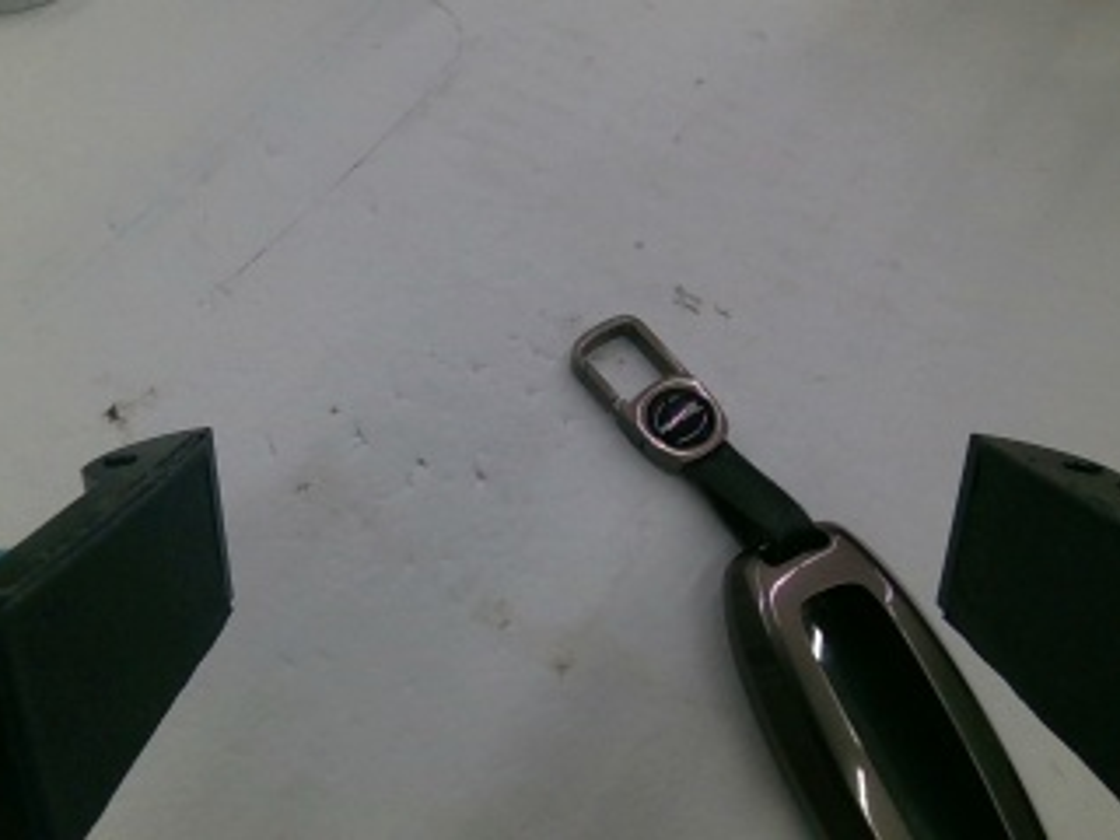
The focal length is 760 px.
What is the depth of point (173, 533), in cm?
7.7
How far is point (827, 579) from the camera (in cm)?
15.3
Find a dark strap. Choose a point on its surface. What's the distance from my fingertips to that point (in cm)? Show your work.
Where the fingertips would meet: at (572, 470), depth ≈ 11.4 cm
Dark strap: at (761, 516), depth ≈ 16.2 cm
Ahead = object depth - fingertip depth = 16.2 - 11.4 = 4.8 cm
Right of the fingertips ≈ 4.5 cm
Down from the fingertips ≈ 1.3 cm
Distance = √(ahead² + right² + down²) = √(4.8² + 4.5² + 1.3²) = 6.7 cm
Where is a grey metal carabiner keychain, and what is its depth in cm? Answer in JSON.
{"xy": [890, 757], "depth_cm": 14.0}
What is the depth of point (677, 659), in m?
0.160
